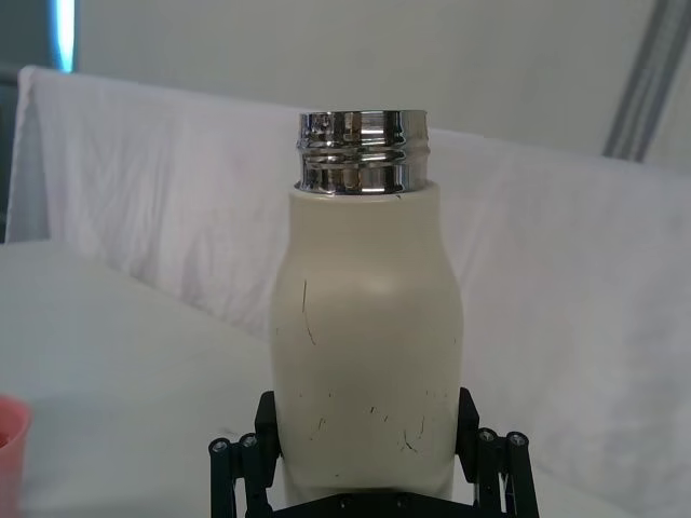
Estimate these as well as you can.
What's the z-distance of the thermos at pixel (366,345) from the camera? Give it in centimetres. That's 12.0 cm.
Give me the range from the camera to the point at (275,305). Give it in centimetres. Maybe 13.2 cm.
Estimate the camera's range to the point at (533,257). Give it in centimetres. Around 44.4 cm.
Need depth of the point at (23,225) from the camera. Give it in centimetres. Somewhere near 89.2 cm.
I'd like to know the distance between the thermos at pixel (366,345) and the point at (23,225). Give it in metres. Looks like 1.047 m.
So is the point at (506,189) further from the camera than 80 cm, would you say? nope
